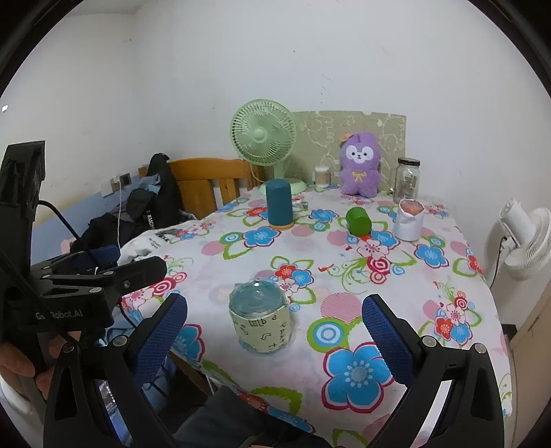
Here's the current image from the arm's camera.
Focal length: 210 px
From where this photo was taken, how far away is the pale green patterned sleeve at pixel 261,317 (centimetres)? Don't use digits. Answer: Nineteen centimetres
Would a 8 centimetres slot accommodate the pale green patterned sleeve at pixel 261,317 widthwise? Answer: Yes
